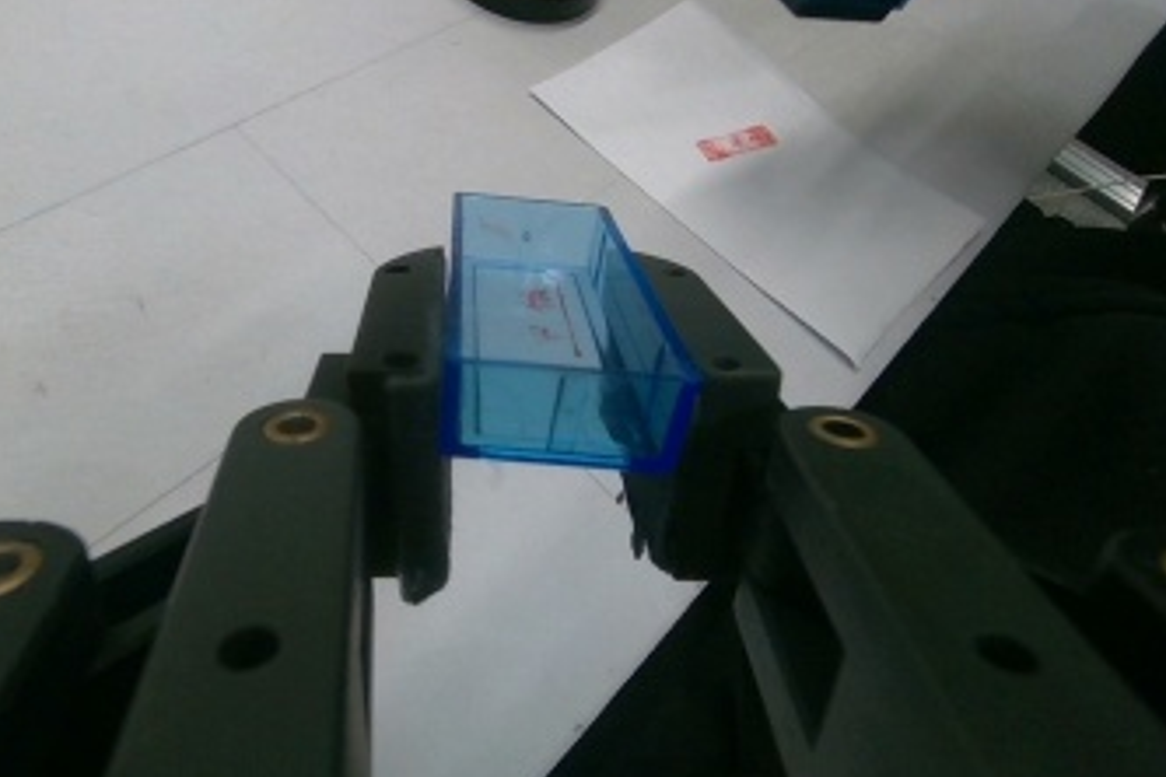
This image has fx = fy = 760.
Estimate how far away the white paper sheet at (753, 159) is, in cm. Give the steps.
Actual size ≈ 14.7 cm
Opposite edges: (613, 46), (918, 292)
Size in pixels = √((918 - 613)² + (292 - 46)²) = 392 px
Distance from the camera = focal length · actual size / size in pixels = 760 · 14.7 / 392 = 28.5 cm
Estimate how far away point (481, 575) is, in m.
0.184
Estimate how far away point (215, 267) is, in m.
0.213
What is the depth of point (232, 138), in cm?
23.9
